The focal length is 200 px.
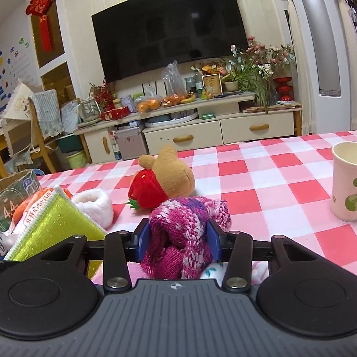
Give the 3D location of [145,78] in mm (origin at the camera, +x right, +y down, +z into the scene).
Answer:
(-273, -825, 1536)

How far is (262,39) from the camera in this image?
4.041ft

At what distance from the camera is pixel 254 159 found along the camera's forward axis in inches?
15.44

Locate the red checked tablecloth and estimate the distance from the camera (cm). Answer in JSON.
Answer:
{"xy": [285, 178], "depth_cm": 30.7}

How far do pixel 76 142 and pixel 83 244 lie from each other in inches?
71.72

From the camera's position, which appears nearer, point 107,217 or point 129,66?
point 107,217

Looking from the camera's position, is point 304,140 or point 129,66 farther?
point 129,66

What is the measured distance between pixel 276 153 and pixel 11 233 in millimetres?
501

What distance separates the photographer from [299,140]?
0.421 metres

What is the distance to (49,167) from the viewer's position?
158.8 cm

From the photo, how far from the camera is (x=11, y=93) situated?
177.4 centimetres

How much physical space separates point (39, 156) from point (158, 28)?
4.896 ft

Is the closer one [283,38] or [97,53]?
[283,38]

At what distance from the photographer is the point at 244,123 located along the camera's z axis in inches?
51.02

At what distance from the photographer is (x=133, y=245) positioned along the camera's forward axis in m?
0.098

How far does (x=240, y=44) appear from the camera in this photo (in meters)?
1.250

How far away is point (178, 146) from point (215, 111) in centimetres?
36.2

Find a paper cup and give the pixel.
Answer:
(354, 186)

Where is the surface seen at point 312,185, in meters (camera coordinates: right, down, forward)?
(0.209, 0.013, 0.271)
